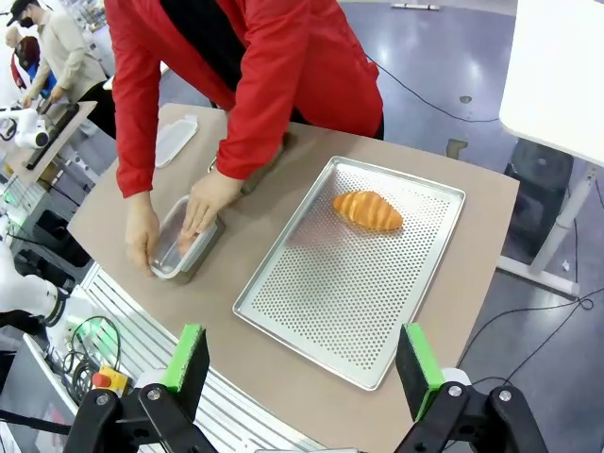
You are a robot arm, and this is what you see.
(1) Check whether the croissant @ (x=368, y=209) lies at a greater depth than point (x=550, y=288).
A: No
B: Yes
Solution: A
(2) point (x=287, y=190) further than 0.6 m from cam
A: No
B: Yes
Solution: B
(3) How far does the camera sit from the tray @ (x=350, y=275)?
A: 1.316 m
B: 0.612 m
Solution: B
